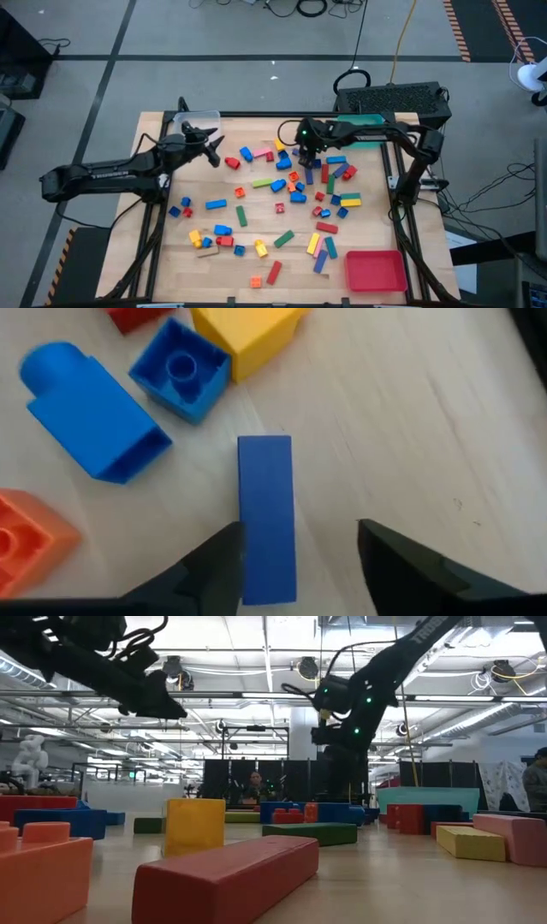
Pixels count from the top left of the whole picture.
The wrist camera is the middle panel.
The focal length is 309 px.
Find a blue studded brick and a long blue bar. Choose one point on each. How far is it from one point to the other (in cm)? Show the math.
Blue studded brick: pixel (93, 407), depth ≈ 11.6 cm
Long blue bar: pixel (266, 512), depth ≈ 13.4 cm
Gap in the image plane ≈ 7.7 cm
Depth gap = 13.4 - 11.6 = 1.8 cm
Total distance = √(gap in the image plane² + depth gap²) = √(7.7² + 1.8²) = 7.9 cm
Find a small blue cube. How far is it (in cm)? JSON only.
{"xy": [179, 370], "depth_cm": 13.5}
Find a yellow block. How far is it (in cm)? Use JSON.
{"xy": [244, 332], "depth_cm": 12.5}
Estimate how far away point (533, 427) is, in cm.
17.1
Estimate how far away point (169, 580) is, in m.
0.065
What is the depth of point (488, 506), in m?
0.163
